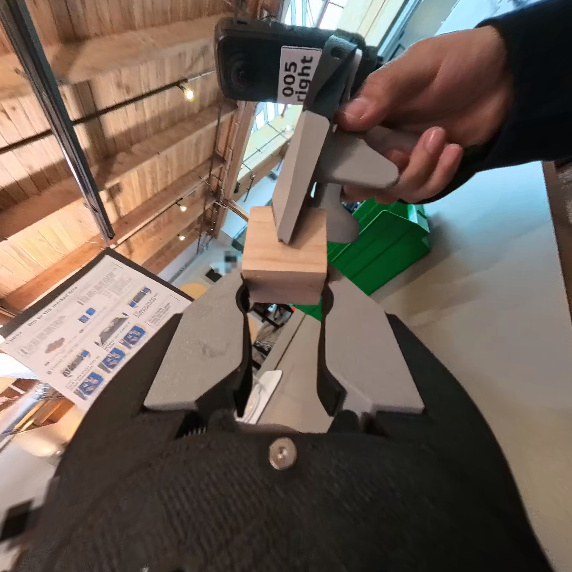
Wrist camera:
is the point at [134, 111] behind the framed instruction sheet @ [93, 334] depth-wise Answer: Yes.
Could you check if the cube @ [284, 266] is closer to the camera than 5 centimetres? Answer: No.
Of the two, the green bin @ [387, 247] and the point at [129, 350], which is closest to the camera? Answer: The green bin @ [387, 247].
